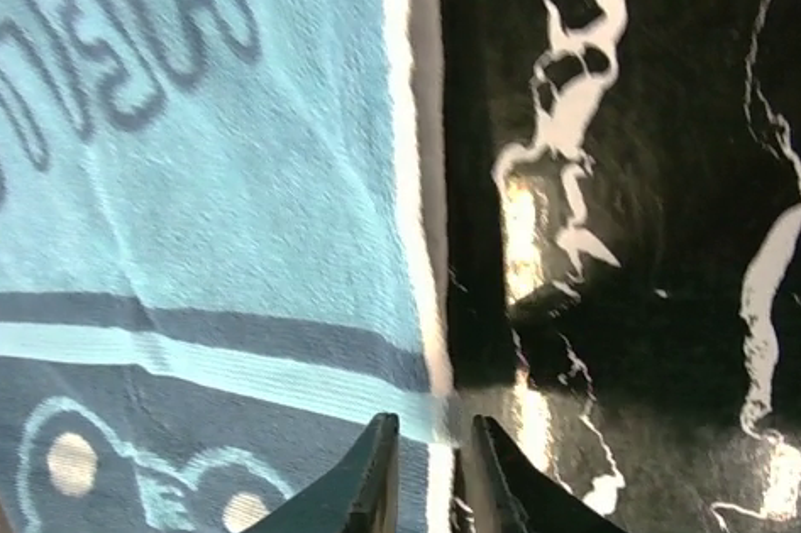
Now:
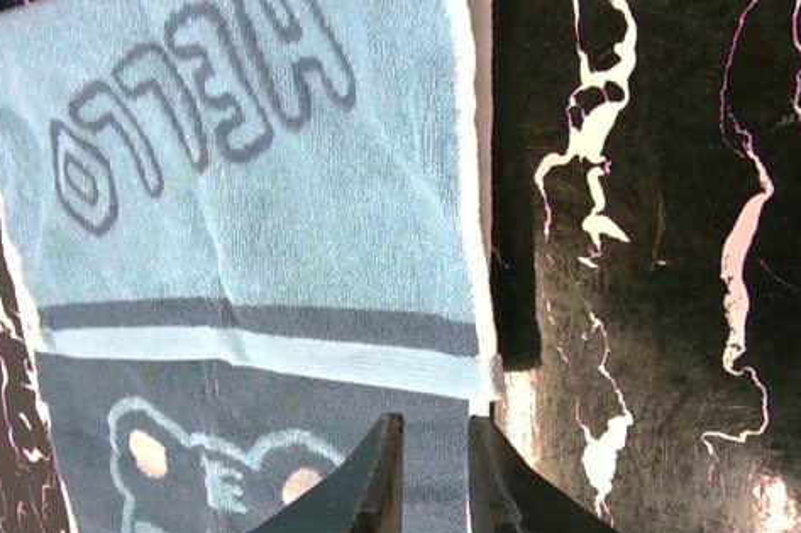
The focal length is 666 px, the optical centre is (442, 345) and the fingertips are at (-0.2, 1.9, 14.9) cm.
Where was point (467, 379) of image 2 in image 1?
[417, 418]
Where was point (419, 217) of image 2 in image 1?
[351, 208]
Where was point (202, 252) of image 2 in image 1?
[102, 241]
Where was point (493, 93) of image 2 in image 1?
[443, 41]
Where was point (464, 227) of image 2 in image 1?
[403, 230]
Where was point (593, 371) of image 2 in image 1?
[574, 421]
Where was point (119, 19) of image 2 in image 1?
out of view
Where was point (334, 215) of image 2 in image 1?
[249, 202]
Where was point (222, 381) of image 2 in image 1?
[146, 389]
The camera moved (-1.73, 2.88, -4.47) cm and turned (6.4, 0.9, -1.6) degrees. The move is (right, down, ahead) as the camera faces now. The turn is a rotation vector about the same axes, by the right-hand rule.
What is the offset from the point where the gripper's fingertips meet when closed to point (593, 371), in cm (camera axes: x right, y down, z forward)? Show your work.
In image 1: (574, 421)
Lens distortion: small
With the camera's turn undone = (574, 421) rotated by (-6.4, -0.9, 1.6) degrees = (562, 501)
Disparity in y = 501 - 371 = 130 px
Pixels from centre = 501 - 345 = 156 px
Depth = (focal length * move down - pixels from centre * move ahead) / disparity = (666 * 2.88 - 156 * (-4.47)) / 130 = (1918.08 - (-697.32)) / 130 = 2615.4 / 130 = 20.1 cm
Right of the camera = (x - centre x) * depth / focal length = (593 - 442) * 20.1 / 666 = 4.6 cm
Down from the camera = (y - centre y) * depth / focal length = (371 - 345) * 20.1 / 666 = 0.8 cm
From the fingertips = (right, down, depth) - fingertips = (4.6, 0.8, 20.1) - (-0.2, 1.9, 14.9) = (4.8, -1.1, 5.2) cm
Would the fingertips close on that exact spot? no
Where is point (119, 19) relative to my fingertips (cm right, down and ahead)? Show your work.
In image 1: out of view, so can't triangulate
Depth ~ 22.2 cm
Right of the camera ~ -10.9 cm
Down from the camera ~ -11.0 cm
From the fingertips = (right, down, depth) - fingertips = (-10.9, -11.0, 22.2) - (-0.2, 1.9, 14.9) = (-10.7, -12.9, 7.3) cm
Would the fingertips close on that exact spot? no
